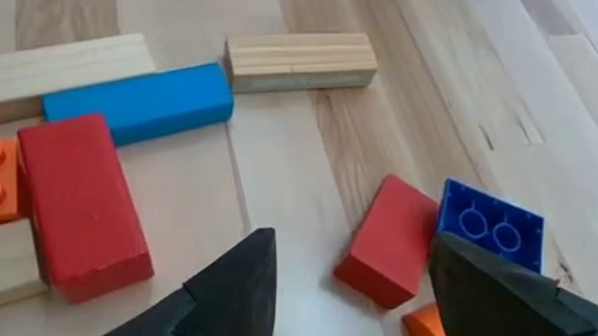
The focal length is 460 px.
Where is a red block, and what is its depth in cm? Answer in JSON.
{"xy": [87, 221], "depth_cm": 15.3}
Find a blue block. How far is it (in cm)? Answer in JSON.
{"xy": [153, 105], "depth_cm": 19.6}
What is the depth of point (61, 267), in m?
0.146
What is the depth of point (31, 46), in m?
0.213
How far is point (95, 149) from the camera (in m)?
0.165
